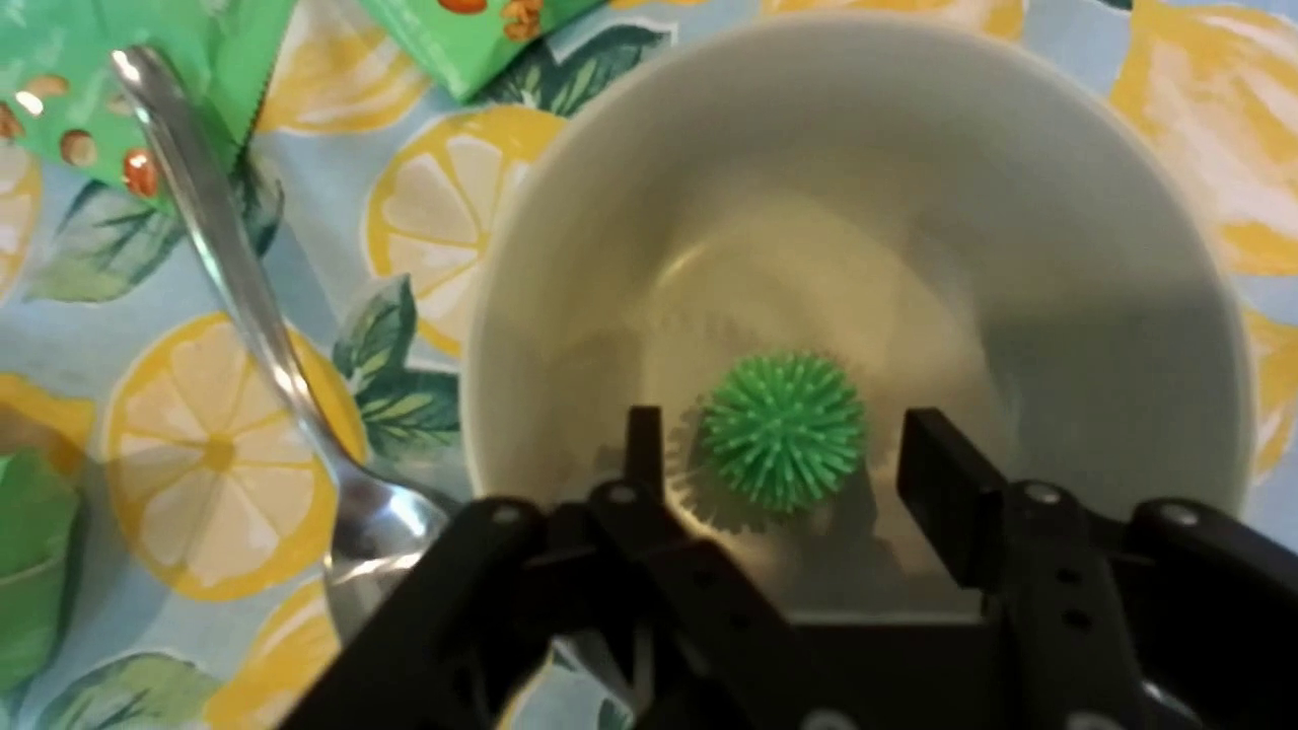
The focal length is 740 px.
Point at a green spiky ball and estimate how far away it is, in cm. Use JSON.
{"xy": [782, 412], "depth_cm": 17.5}
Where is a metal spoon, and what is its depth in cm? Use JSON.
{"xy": [389, 523], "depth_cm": 18.9}
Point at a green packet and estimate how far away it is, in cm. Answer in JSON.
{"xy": [65, 113], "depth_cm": 21.5}
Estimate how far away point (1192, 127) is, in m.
0.206
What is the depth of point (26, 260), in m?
0.223
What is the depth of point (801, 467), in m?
0.174
